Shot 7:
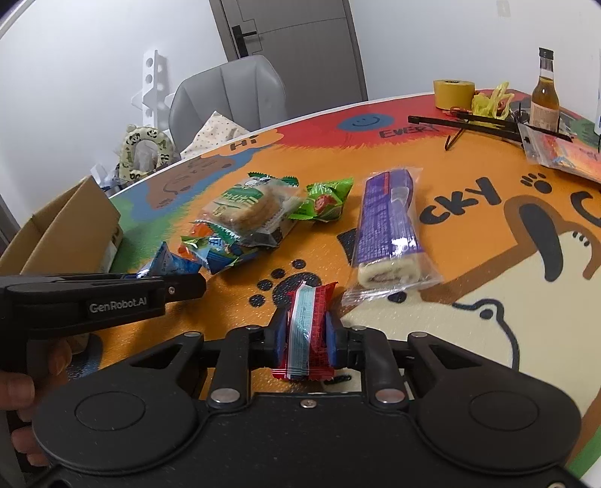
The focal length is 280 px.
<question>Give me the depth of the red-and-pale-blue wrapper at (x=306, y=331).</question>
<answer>12.6 centimetres</answer>
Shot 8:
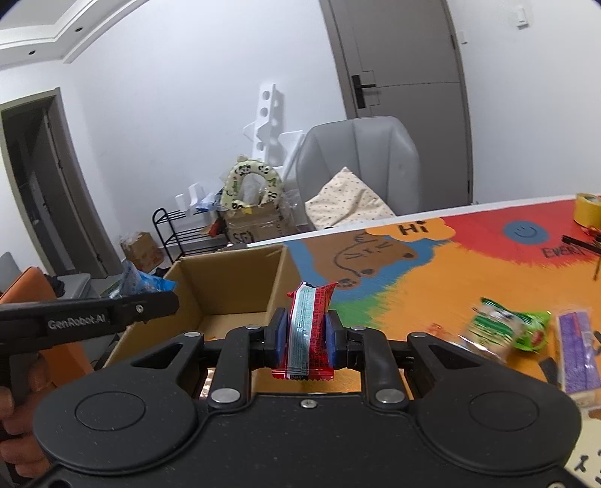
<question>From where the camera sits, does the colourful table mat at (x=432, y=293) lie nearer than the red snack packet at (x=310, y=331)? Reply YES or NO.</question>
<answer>NO</answer>
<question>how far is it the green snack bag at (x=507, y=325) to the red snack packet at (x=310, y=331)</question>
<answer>20.1 centimetres</answer>
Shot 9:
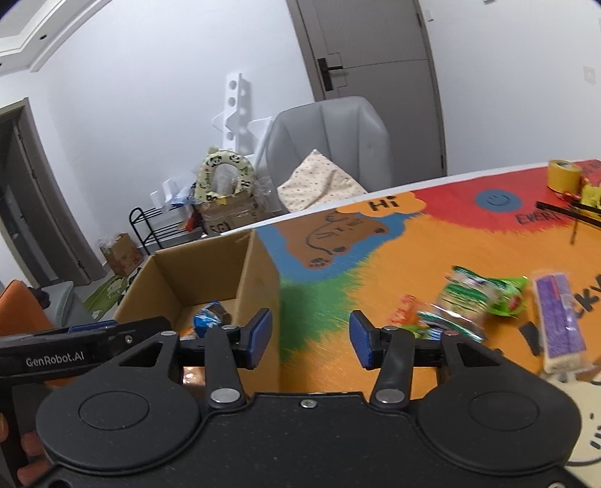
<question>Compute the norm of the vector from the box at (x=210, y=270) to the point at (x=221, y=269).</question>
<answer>1.6 centimetres</answer>
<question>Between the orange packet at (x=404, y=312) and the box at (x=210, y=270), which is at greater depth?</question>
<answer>the box</answer>
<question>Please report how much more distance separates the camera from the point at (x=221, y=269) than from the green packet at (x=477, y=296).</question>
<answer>14.0 centimetres</answer>
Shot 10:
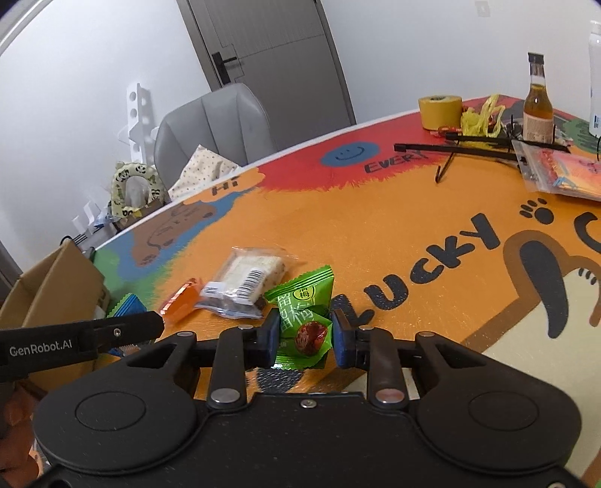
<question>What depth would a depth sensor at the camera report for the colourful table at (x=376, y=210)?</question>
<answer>29.2 centimetres</answer>
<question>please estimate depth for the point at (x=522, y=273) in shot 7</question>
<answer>16.0 centimetres</answer>
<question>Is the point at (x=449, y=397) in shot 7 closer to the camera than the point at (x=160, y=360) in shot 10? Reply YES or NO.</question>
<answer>YES</answer>
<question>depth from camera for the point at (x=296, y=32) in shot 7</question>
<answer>148.5 centimetres</answer>
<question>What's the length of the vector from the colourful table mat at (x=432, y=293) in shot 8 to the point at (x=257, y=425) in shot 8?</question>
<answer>34.7 centimetres</answer>
